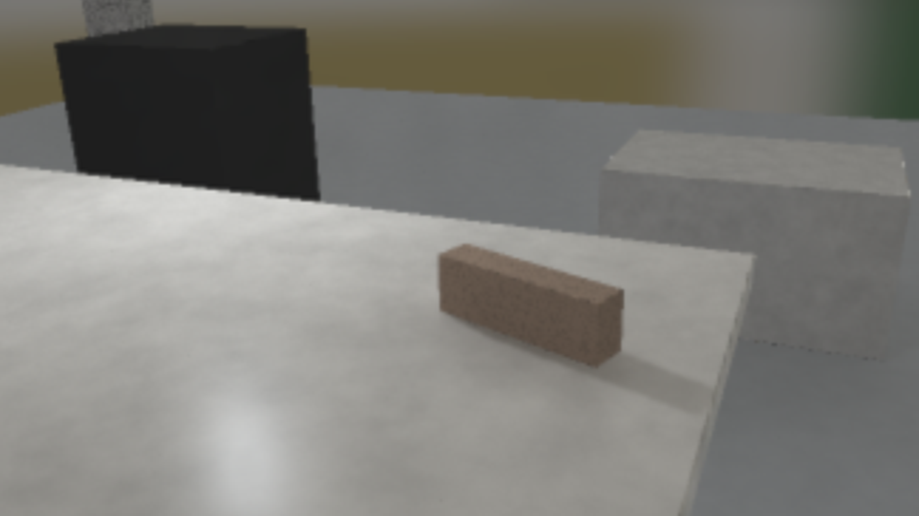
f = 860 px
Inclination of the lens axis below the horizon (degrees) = 22
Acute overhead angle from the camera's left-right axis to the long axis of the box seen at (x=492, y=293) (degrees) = 42
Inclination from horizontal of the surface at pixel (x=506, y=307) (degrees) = 90
